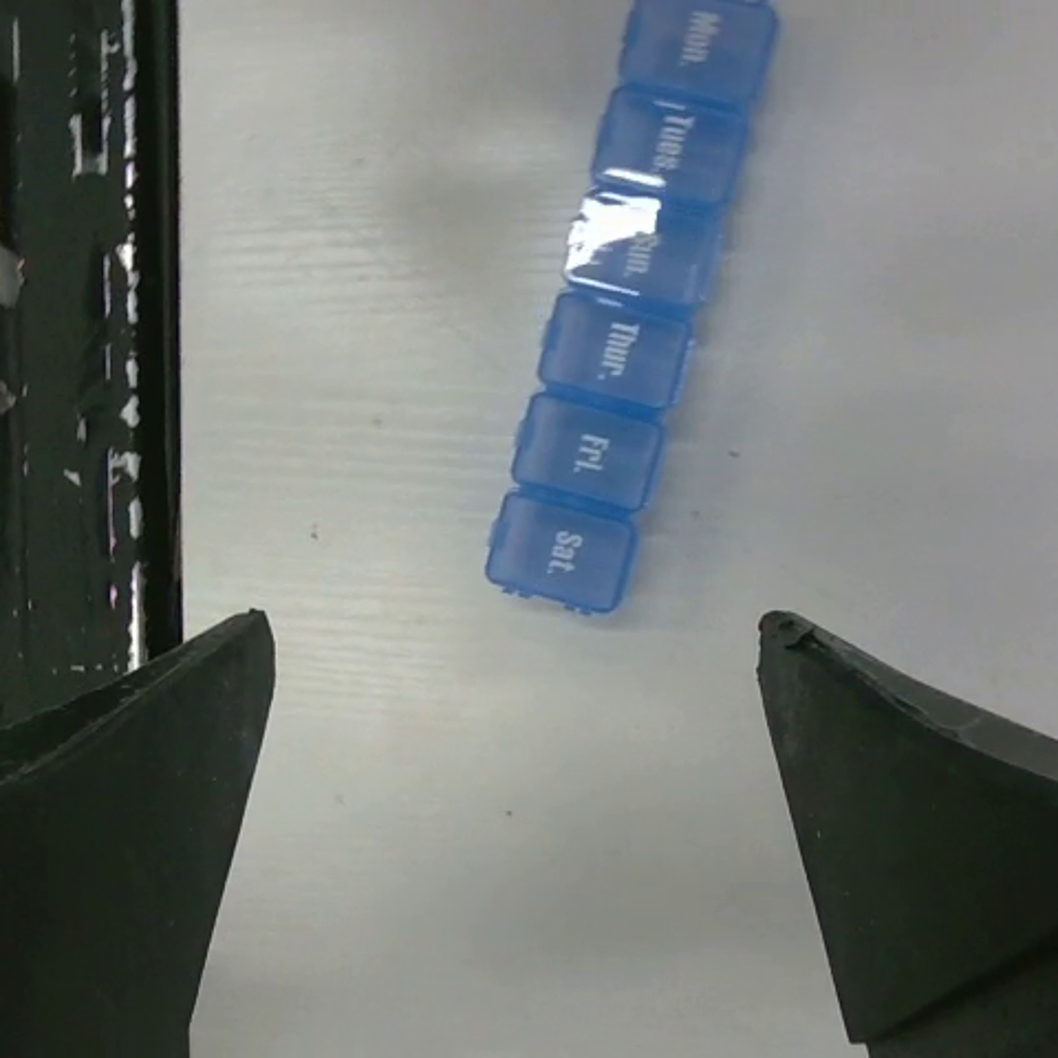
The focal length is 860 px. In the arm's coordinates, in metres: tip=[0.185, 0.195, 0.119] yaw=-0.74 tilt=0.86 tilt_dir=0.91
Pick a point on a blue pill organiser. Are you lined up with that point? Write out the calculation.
Blue pill organiser: at (609, 353)
Where the gripper would land, going straight down: (546, 581)
Offset right in the picture ≈ 0.017 m
Offset up in the picture ≈ 0.063 m
Picture right, in the arm's axes = (cos(yaw), sin(yaw)) = (cos(-0.74), sin(-0.74)) = (0.738, -0.674)
Picture up, in the arm's axes = (-sin(yaw), cos(yaw)) = (0.674, 0.738)
Move = offset right × picture right + offset up × picture up = 0.017 × (0.738, -0.674) + 0.063 × (0.674, 0.738) = (0.055, 0.035) m
Target = tip + move = (0.185, 0.195) + (0.055, 0.035) = (0.240, 0.230) m
Length of the move = √(0.055² + 0.035²) = 0.065 m
Lined up (within 0.02 m)? 0.065 ≥ 0.02, so no
